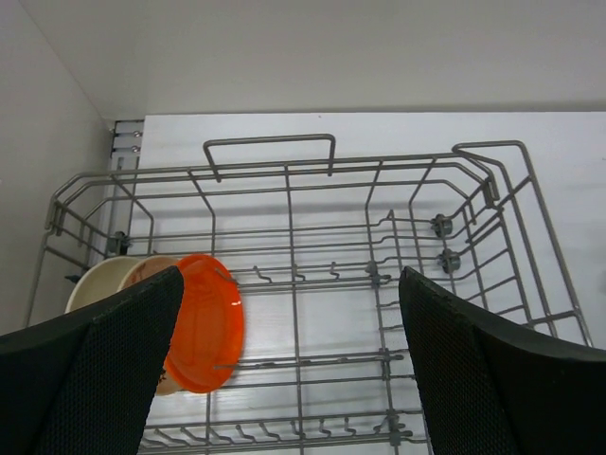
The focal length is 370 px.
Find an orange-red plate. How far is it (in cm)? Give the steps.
Position in the image: (206, 340)
Edge pixels: (198, 391), (215, 259)
Apparent span = sqrt((215 - 198)**2 + (391 - 259)**2) = 133 px
True span ~ 14.7 cm
Distance from the camera = focal length * true span / apparent span = 370 * 14.7 / 133 = 40.9 cm
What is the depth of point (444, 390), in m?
0.099
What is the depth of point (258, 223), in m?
0.550
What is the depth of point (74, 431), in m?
0.079
